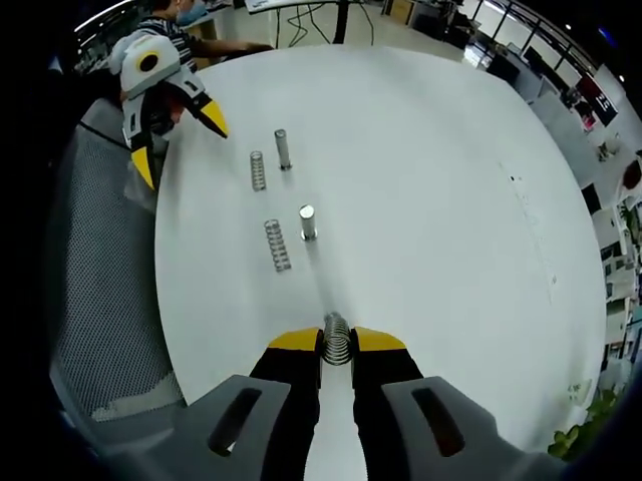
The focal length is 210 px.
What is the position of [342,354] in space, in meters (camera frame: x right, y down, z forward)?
(0.008, 0.063, 0.104)

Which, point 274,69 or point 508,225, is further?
point 274,69

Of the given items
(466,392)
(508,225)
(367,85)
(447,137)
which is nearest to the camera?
(466,392)

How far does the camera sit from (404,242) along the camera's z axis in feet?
0.739

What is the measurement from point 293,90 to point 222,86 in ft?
0.538

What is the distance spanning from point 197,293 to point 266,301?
0.266 ft

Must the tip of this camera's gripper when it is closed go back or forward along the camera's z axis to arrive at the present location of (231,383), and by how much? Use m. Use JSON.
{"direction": "back", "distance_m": 0.073}

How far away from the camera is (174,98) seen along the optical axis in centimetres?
17.2

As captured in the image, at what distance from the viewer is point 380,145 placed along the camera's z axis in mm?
270

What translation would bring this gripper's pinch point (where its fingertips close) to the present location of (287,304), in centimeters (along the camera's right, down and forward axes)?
(-4.4, 0.2, 7.2)

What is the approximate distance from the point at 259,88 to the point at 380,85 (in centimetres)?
23.2

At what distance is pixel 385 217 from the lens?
0.766ft

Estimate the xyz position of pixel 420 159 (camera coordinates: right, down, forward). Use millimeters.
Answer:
(132, -112, 269)

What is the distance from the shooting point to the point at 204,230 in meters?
0.216

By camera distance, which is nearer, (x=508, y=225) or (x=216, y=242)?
(x=216, y=242)

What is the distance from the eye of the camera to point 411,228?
23.1 centimetres

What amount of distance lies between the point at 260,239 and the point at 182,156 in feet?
0.655

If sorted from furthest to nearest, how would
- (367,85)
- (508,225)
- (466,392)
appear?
(367,85), (508,225), (466,392)

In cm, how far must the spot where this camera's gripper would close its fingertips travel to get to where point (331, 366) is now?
8.2

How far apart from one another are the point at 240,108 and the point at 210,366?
0.372m

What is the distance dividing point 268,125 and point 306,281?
0.228 metres

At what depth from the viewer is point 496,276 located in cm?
21.8

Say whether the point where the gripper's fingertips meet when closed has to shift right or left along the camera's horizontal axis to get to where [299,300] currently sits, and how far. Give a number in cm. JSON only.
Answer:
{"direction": "left", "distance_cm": 3.2}

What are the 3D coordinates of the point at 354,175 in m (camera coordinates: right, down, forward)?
(0.032, -0.076, 0.249)

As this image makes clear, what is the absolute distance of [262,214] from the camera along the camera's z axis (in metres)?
0.226

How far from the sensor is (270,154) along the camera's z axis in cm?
25.4

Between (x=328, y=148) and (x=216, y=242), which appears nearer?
(x=216, y=242)
